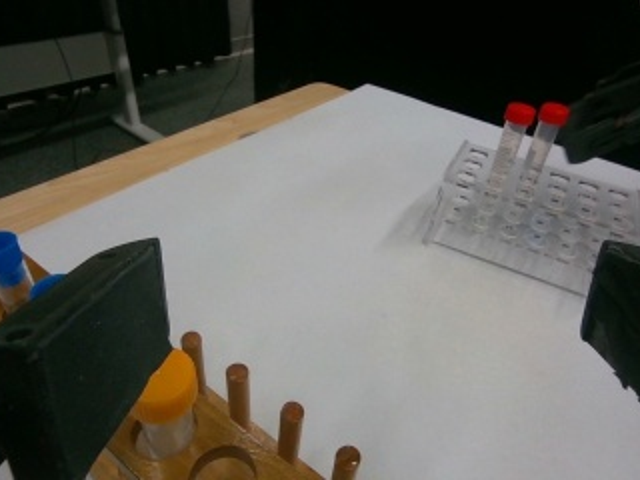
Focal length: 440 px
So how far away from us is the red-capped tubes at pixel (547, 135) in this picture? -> 34.9cm
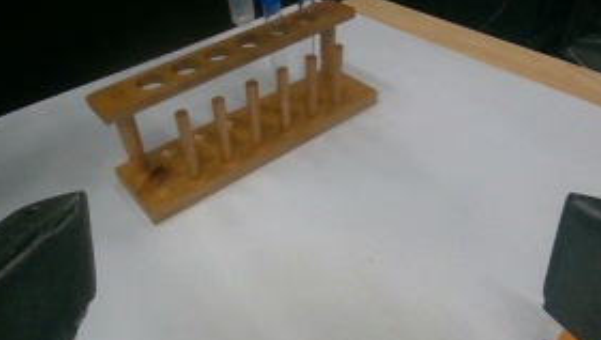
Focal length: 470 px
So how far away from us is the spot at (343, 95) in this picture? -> 44.2cm
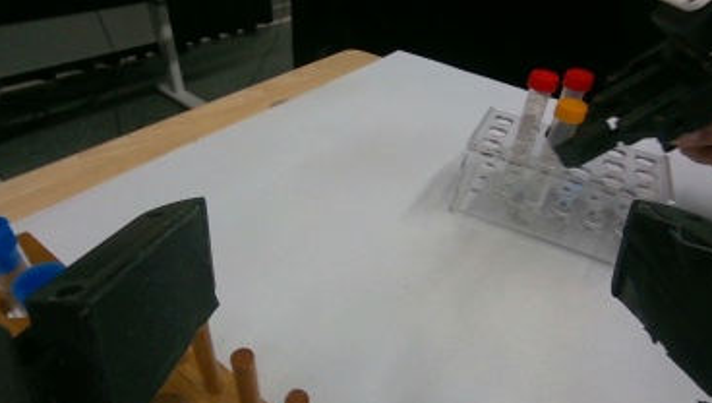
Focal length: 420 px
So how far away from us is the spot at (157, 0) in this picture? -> 158.6cm
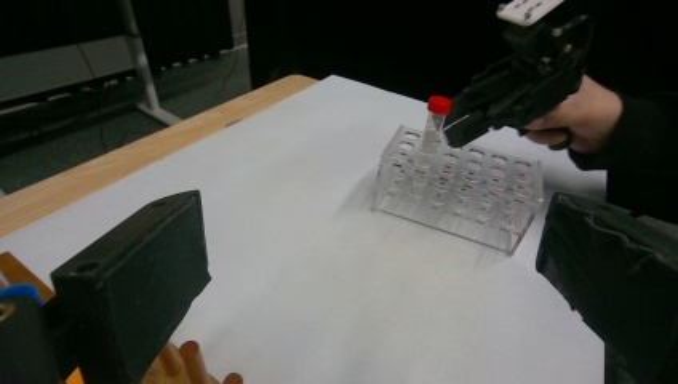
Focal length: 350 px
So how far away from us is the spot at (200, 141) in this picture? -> 48.5cm
